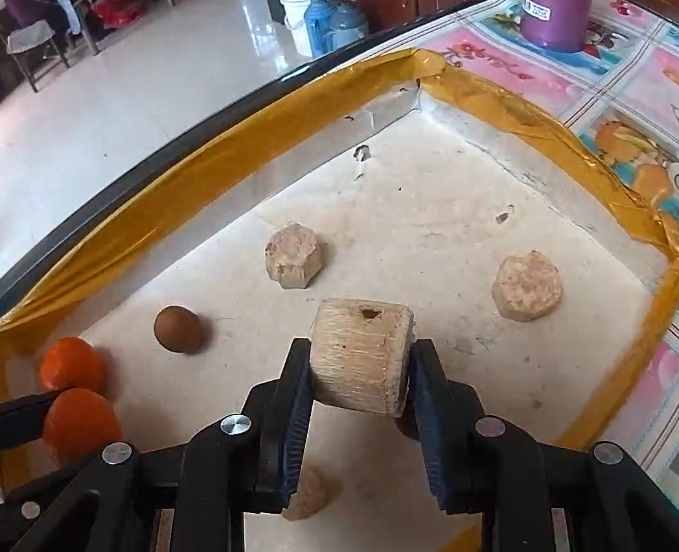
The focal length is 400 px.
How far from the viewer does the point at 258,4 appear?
89.60 inches

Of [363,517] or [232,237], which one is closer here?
[363,517]

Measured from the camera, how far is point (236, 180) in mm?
192

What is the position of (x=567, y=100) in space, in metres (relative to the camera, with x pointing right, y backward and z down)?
(0.160, -0.226, -0.121)

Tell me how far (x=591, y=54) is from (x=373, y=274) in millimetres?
288

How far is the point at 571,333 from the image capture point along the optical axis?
0.148 metres

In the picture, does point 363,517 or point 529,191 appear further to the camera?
point 529,191

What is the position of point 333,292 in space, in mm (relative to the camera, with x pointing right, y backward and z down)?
(-2, -178, 8)

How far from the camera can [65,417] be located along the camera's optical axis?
0.115 meters

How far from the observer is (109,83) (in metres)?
2.034

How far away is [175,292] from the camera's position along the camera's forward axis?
190mm

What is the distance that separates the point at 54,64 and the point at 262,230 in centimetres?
390.3

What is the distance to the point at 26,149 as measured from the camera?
6.043ft

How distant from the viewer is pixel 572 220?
170 millimetres

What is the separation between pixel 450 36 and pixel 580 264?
22.6 cm

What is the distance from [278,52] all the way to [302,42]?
21.9cm

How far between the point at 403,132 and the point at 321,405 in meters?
0.154

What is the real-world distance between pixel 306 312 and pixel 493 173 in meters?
0.119

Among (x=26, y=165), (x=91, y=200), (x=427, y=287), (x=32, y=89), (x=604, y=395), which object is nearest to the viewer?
(x=604, y=395)

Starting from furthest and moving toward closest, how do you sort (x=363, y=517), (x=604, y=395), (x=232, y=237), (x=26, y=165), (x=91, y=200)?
(x=26, y=165) → (x=91, y=200) → (x=232, y=237) → (x=363, y=517) → (x=604, y=395)

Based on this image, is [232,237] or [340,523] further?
[232,237]

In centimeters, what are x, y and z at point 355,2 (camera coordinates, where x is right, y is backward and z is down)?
(4.9, -123.9, -101.6)

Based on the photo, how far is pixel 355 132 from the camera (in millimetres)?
210
